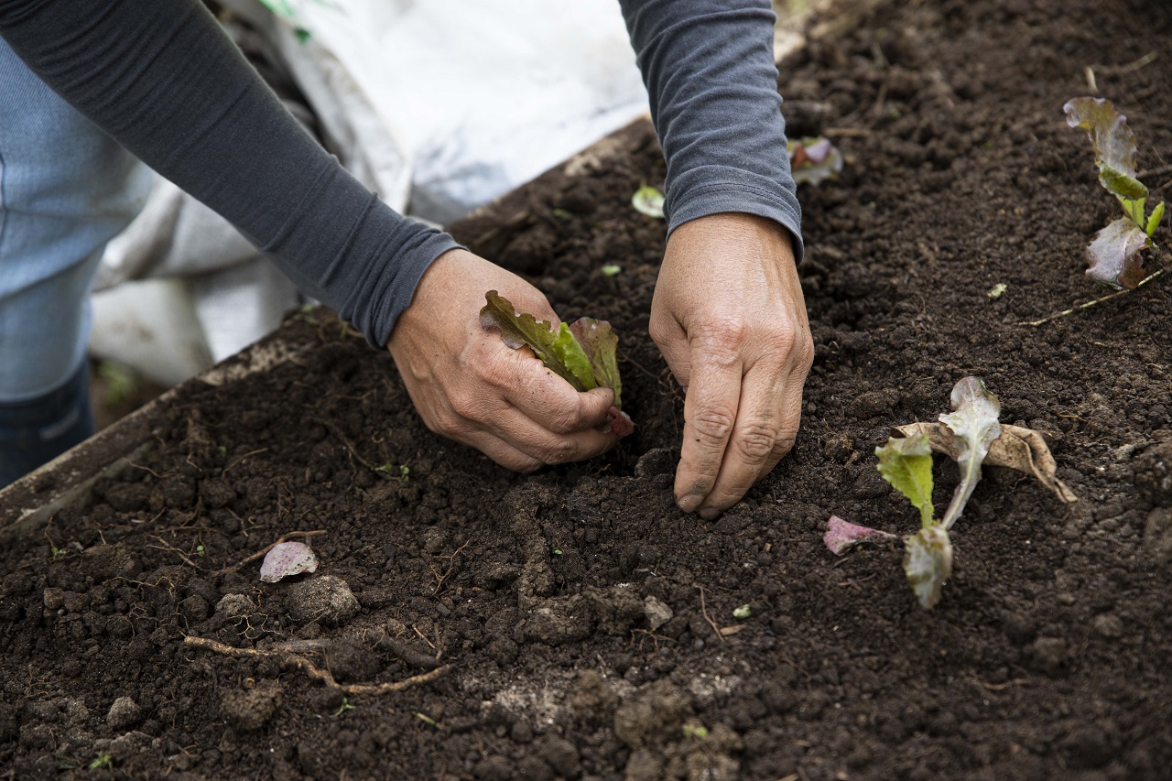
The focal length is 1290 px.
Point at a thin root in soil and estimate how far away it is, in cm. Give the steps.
Pixel: (314, 668)
Edge pixels: (183, 640), (443, 673)
Size in pixels = √((443 - 183)² + (673 - 640)²) = 262 px
Physical size ≈ 14.2 cm
Depth = focal length · physical size / size in pixels = 1290 · 14.2 / 262 = 69.9 cm
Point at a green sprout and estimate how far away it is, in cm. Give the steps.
Pixel: (919, 487)
Edge pixels: (907, 580), (980, 381)
Size in pixels = √((980 - 907)² + (580 - 381)²) = 212 px
Physical size ≈ 10.9 cm
Depth = focal length · physical size / size in pixels = 1290 · 10.9 / 212 = 66.3 cm
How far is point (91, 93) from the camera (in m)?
0.742
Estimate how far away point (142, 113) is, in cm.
75.5
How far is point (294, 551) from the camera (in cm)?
78.4
